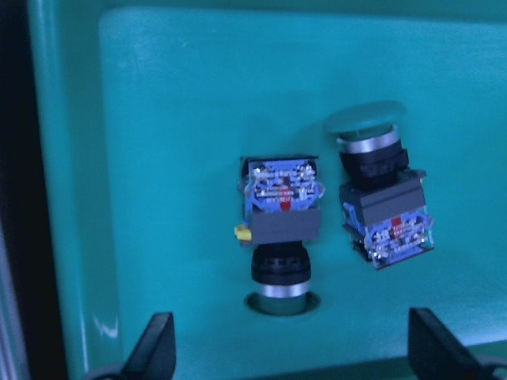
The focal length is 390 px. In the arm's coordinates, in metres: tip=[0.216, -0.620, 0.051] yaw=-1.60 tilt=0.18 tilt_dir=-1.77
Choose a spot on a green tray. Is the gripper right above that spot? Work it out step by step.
Green tray: pixel (170, 78)
Spot straight below the gripper: (278, 300)
Offset right in the picture ≈ -0.045 m
Offset up in the picture ≈ 0.105 m
Picture right, in the arm's axes = (cos(yaw), sin(yaw)) = (cos(-1.60), sin(-1.60)) = (-0.029, -1.000)
Picture up, in the arm's axes = (-sin(yaw), cos(yaw)) = (1.000, -0.029)
Move = offset right × picture right + offset up × picture up = -0.045 × (-0.029, -1.000) + 0.105 × (1.000, -0.029) = (0.106, 0.042) m
Target = tip + move = (0.216, -0.620) + (0.106, 0.042) = (0.322, -0.578) m
Length of the move = √(0.106² + 0.042²) = 0.114 m
Lined up (within 0.02 m)? 0.114 ≥ 0.02, so no
